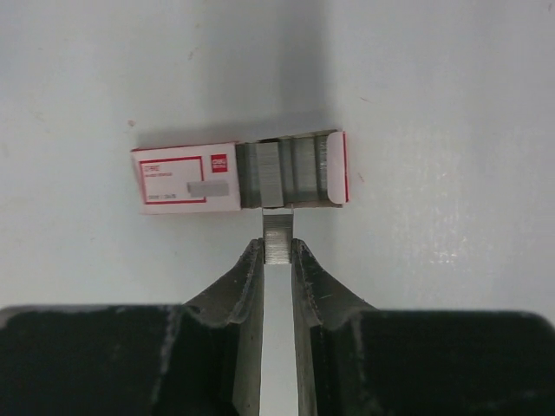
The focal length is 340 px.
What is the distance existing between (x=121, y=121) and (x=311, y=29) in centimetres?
12.7

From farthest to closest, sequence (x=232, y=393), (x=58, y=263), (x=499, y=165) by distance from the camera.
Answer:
(x=58, y=263)
(x=499, y=165)
(x=232, y=393)

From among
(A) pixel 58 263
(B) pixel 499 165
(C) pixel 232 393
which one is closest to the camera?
(C) pixel 232 393

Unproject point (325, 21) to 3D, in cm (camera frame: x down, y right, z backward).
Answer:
(-9.8, 2.3, -17.3)

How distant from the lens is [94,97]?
0.696ft

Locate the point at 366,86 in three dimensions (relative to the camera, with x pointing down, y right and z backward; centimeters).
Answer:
(-6.5, 4.4, -17.5)

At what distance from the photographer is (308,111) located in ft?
0.60

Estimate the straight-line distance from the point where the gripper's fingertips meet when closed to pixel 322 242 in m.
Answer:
0.05

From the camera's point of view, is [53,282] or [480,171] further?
[53,282]

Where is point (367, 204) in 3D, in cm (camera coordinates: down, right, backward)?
(-0.3, 4.7, -18.8)

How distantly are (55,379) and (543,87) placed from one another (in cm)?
20.5

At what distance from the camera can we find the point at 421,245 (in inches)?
7.30

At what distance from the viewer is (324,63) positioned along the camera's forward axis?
0.18m

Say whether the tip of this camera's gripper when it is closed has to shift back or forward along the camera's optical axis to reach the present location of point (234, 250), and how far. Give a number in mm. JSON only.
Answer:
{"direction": "forward", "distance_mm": 61}

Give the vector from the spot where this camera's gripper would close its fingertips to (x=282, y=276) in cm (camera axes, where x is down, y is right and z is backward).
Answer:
(2.3, 0.2, -5.8)

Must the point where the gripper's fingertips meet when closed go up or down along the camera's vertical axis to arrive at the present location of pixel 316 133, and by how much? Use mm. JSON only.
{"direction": "up", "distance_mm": 57}

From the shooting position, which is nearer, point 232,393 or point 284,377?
point 232,393

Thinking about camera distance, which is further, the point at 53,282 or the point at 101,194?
the point at 53,282

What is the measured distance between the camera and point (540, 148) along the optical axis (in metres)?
0.16

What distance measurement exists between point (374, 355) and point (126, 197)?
0.721 ft

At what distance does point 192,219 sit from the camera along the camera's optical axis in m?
0.21

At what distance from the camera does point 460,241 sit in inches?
7.10

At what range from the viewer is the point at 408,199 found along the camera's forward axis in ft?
0.60

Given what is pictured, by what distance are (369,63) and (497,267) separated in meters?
0.13

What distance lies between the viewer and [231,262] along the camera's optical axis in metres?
0.21

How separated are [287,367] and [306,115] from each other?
15.9cm

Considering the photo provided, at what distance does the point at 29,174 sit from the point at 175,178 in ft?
0.40
